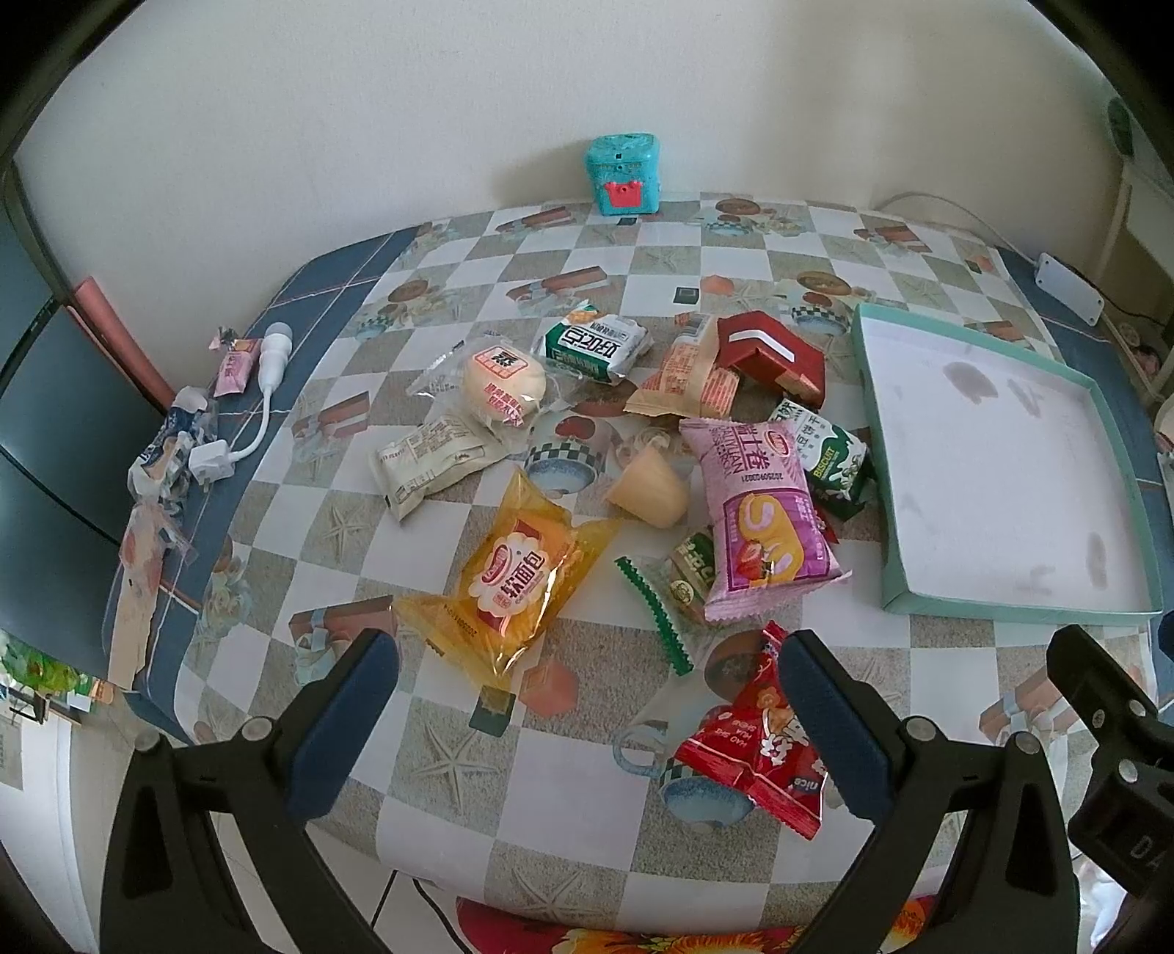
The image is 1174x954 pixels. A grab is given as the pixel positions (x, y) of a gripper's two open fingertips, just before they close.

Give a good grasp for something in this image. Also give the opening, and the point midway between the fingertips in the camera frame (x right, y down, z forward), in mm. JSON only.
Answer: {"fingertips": [[477, 525], [599, 608]], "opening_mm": 85, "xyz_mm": [-27, 31, 232]}

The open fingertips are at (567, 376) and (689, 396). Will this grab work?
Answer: No

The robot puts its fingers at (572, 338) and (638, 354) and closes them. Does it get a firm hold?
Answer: No

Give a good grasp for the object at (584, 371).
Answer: [[542, 359], [657, 342]]

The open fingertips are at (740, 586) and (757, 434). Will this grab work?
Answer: No

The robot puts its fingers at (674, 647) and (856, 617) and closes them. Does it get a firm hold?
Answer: No

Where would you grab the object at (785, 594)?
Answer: [[685, 523], [818, 511]]

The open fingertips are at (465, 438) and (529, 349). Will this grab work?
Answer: Yes

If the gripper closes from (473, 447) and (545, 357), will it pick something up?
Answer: Yes

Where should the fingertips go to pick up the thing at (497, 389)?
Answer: [[460, 431], [525, 349]]

